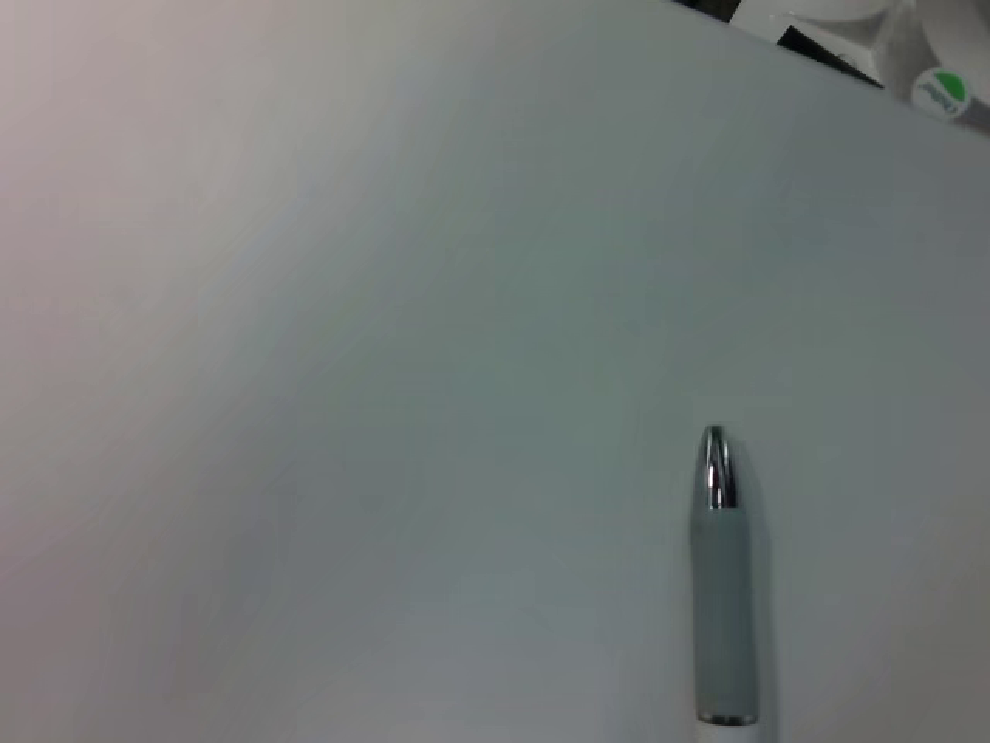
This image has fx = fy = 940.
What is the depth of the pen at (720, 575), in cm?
17.8
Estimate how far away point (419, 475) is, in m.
0.204
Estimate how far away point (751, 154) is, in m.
0.197
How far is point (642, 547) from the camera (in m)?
0.193
